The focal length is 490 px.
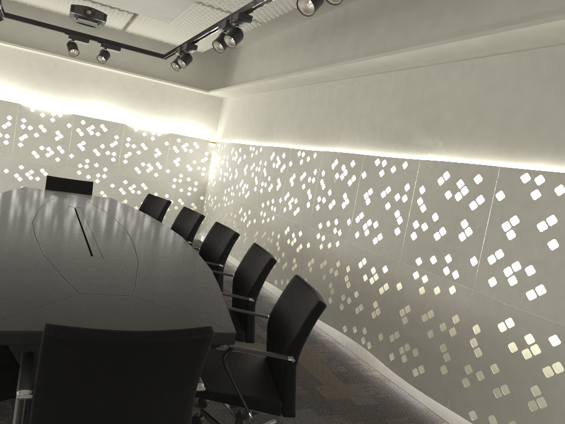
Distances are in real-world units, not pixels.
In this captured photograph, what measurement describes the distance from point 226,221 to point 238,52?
2.29 m

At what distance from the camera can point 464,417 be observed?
2520 millimetres

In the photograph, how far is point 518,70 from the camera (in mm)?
2549

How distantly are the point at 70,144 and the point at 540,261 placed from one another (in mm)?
5400

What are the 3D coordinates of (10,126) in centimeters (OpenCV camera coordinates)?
(-314, -99, 566)

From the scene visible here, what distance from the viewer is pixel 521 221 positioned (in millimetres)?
2351

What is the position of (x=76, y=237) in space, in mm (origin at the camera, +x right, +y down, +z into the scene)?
(-1087, 136, 2589)

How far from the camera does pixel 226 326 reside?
163 centimetres

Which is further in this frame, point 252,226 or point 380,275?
point 252,226

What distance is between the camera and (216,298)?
1930 mm

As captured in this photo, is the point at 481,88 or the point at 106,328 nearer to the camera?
the point at 106,328

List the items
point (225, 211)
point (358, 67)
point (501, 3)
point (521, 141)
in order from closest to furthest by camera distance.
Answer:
point (521, 141), point (501, 3), point (358, 67), point (225, 211)

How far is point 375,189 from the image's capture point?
11.2ft

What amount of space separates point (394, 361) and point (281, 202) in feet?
6.79

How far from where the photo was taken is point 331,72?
12.7 feet

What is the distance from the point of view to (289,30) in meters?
5.12

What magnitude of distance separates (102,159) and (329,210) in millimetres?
3528

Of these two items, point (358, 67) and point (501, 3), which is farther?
point (358, 67)

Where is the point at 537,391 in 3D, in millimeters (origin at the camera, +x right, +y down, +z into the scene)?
(1171, 824, 2246)

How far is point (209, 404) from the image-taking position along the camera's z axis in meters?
2.41

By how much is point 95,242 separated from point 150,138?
4.04 m

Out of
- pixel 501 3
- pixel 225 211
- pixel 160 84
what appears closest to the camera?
pixel 501 3

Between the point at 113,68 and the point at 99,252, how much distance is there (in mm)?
4262
